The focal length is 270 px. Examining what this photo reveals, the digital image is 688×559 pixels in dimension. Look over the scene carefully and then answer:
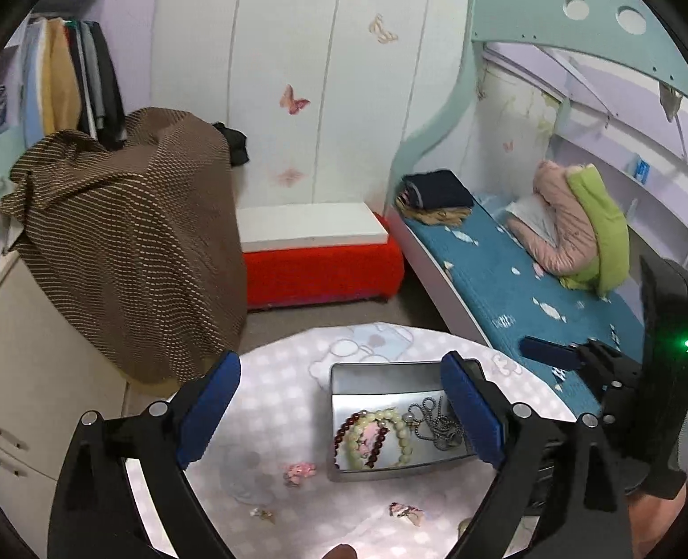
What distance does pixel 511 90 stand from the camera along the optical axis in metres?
1.019

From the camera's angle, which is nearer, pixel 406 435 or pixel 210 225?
pixel 406 435

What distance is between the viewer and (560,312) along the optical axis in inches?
32.36

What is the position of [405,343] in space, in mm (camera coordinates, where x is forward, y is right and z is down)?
(327, 76, 79)

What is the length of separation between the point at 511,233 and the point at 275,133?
4.077 ft

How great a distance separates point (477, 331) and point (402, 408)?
0.628 metres

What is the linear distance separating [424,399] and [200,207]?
0.604m

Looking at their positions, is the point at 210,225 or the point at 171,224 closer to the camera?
the point at 171,224

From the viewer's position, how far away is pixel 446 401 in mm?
267

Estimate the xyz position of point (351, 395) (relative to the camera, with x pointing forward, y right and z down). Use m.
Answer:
(0.264, 0.008, 0.120)

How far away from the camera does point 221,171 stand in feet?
2.230

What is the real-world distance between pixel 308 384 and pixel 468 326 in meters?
0.703

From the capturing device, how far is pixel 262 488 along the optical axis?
18.2cm

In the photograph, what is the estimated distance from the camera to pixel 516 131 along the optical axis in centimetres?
119.9

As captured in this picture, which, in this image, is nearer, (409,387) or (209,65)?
(409,387)

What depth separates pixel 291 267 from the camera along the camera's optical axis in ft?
3.482

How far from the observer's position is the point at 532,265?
1.038 metres

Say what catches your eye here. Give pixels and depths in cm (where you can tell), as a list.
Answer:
- checked tablecloth (300, 471): 19.7 cm
- brown draped cloth (131, 241): 39.1 cm
- dark red bead bracelet (342, 430)
- grey metal tin (384, 377): 24.0 cm
- silver chain necklace (434, 423)
- pale green bead bracelet (402, 437)
